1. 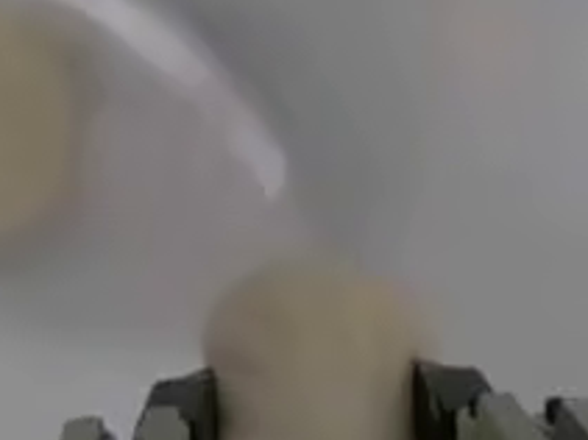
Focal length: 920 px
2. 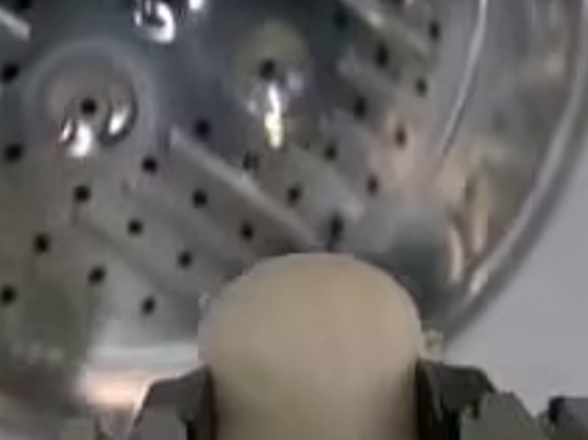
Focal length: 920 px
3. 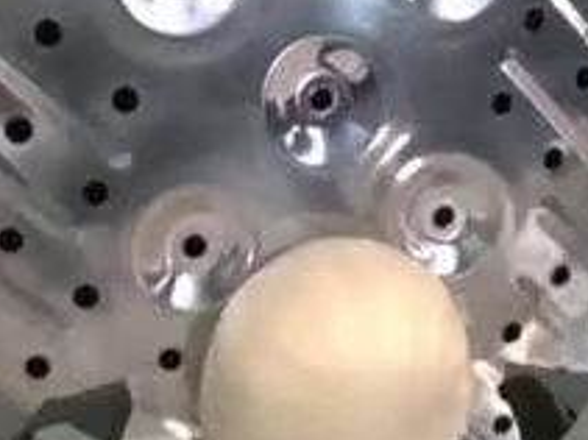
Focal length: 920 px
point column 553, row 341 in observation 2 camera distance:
25.6 inches.
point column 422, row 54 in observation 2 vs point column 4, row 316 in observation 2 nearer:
Point column 4, row 316 in observation 2.
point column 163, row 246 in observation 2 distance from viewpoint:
14.1 inches.
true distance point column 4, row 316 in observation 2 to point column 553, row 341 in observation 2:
16.9 inches.
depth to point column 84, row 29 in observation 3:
8.6 inches.
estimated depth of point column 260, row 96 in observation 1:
14.3 inches.
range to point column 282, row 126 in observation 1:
14.4 inches.
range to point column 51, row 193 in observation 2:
13.1 inches.
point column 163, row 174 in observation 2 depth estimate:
13.8 inches.
